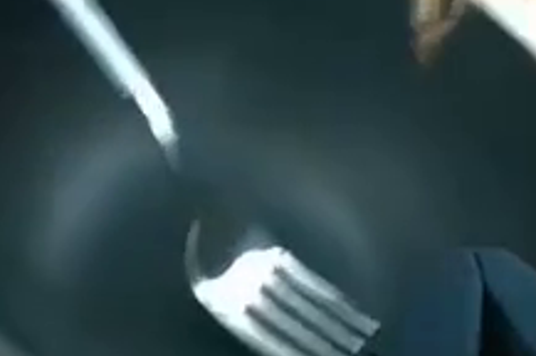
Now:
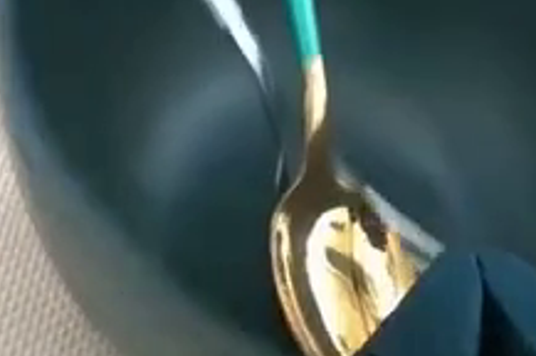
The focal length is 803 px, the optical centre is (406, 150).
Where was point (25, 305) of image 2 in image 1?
out of view
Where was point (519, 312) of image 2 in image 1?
on the gripper
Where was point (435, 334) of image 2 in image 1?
on the gripper
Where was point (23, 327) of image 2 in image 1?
out of view
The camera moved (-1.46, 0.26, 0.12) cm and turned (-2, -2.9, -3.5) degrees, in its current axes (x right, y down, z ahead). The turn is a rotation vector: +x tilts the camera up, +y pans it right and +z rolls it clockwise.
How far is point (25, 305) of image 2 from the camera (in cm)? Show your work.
Match in image 1: out of view, so can't triangulate
Depth ≈ 16.5 cm
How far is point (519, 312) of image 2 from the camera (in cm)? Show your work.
Match in image 1: it moves with the camera, so can't triangulate
Depth ≈ 8.4 cm
